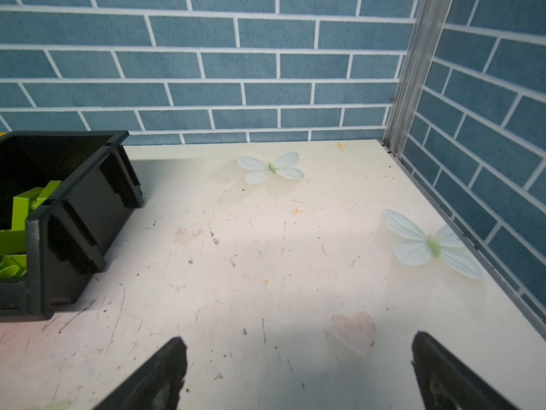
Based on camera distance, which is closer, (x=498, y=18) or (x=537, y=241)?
(x=537, y=241)

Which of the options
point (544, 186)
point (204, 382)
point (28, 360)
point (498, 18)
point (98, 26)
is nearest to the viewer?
point (204, 382)

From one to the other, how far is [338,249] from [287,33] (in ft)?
1.093

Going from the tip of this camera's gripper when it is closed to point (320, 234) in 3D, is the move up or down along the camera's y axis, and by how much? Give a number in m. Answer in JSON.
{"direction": "up", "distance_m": 0.021}

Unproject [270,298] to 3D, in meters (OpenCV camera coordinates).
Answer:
(-0.002, 0.081, 0.209)

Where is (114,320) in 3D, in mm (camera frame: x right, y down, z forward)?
(-131, 90, 202)

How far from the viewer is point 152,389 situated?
73 millimetres

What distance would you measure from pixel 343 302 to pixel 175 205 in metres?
0.234

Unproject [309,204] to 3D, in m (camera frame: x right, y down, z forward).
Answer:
(0.051, 0.001, 0.307)

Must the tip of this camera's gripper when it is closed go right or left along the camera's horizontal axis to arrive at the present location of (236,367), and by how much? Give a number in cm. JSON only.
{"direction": "left", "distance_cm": 3.5}

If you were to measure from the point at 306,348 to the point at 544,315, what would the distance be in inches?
10.77

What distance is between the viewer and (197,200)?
32.0cm

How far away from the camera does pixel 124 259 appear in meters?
0.250

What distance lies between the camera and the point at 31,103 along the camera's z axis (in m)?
0.434

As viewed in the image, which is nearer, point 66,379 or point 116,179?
point 66,379

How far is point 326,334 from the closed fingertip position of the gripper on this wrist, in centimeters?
10.8

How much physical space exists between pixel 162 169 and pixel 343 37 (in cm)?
35.7

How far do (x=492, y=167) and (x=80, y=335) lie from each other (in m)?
0.467

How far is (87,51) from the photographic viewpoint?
39.1 cm

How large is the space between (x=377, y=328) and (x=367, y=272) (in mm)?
54

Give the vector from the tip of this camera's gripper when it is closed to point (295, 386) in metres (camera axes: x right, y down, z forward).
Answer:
(0.007, 0.066, 0.065)

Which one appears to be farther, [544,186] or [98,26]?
[98,26]

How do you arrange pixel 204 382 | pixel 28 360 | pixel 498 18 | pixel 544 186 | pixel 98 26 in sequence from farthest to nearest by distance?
pixel 98 26
pixel 498 18
pixel 544 186
pixel 28 360
pixel 204 382

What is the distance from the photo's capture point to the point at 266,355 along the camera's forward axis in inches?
6.86

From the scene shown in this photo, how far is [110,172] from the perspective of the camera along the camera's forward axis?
261 millimetres

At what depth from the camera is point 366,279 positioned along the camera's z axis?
0.218 m

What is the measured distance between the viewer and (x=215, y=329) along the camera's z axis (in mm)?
191
